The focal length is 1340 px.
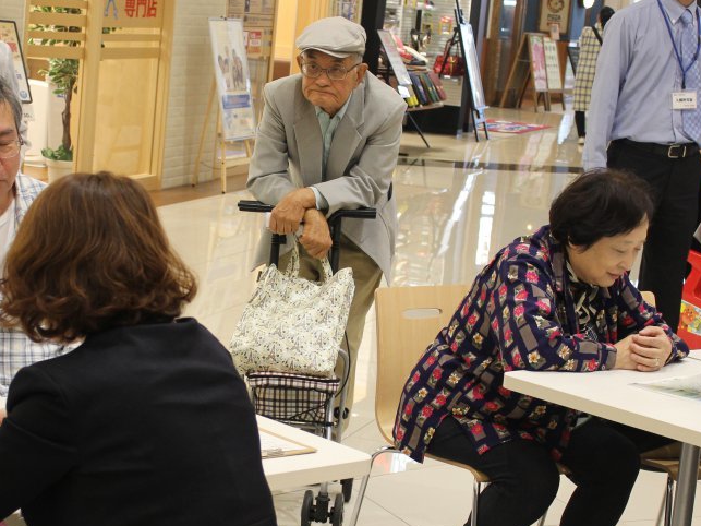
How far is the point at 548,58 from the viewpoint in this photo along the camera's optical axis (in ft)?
70.5

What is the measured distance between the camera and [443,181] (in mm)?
12453

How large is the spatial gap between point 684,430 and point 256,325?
1.44 meters

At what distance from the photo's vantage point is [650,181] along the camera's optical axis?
5.66 meters

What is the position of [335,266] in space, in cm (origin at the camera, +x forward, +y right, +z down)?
(428, -5, 1)

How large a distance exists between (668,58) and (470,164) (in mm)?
8304

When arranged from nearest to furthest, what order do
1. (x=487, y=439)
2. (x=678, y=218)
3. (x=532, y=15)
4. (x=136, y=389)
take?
(x=136, y=389)
(x=487, y=439)
(x=678, y=218)
(x=532, y=15)

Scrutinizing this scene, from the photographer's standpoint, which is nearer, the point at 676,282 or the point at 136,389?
the point at 136,389

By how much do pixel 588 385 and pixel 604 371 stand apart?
0.67 feet

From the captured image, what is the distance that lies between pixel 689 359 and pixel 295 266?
1.21m

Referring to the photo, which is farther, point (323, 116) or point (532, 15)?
point (532, 15)

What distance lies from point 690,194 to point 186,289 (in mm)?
4110

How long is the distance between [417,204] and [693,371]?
747 centimetres

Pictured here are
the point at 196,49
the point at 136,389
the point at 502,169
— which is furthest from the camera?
the point at 502,169

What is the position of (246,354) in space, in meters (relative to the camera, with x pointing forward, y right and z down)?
(3.92, -0.30, 0.27)

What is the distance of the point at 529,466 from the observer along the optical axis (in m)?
3.49

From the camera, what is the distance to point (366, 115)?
4.36 meters

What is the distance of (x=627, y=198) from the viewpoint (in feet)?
11.1

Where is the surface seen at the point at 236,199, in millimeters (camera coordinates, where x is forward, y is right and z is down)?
(10318, -882, -491)

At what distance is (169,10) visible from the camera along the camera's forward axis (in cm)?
1011

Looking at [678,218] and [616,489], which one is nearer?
[616,489]

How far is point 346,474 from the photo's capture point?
8.34ft

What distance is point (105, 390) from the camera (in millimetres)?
1883
